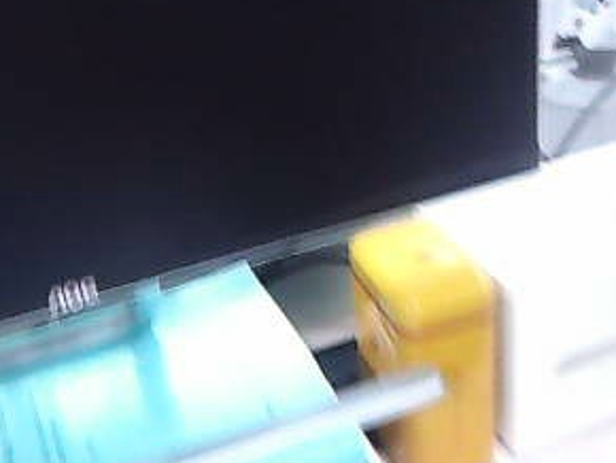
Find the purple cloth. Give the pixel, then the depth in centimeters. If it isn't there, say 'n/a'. n/a
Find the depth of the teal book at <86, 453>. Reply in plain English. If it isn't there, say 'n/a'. The camera is 50.3 cm from the teal book at <86, 453>.
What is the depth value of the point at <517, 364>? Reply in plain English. Its depth is about 58.8 cm.
